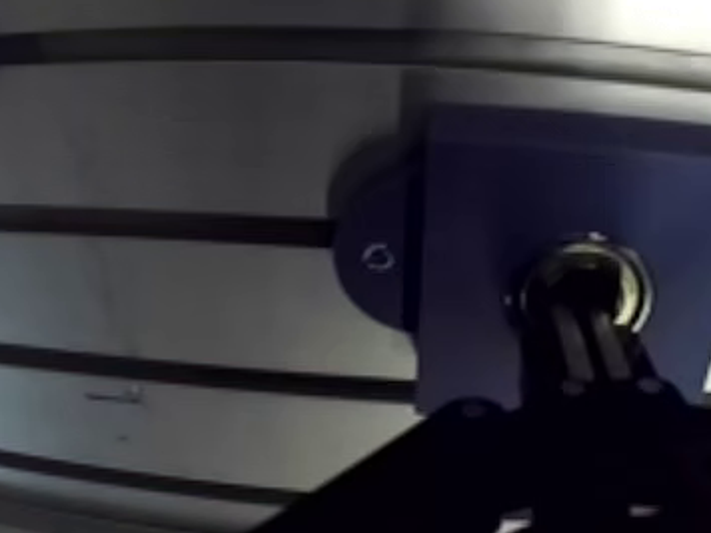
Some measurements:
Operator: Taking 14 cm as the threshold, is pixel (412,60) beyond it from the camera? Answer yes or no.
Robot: Yes
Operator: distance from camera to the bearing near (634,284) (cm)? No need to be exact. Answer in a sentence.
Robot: Measured from the camera, the bearing near (634,284) is 17 cm away.
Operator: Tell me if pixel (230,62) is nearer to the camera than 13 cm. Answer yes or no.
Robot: No
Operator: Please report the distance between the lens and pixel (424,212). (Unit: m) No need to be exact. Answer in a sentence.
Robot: Seen from the camera, pixel (424,212) lies at a depth of 0.18 m.
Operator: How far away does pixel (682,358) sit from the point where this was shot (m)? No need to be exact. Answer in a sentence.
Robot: Pixel (682,358) appears at a camera distance of 0.18 m.
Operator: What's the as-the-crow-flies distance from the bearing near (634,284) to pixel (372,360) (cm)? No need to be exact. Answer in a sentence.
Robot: As the crow flies, the bearing near (634,284) to pixel (372,360) is 8 cm.
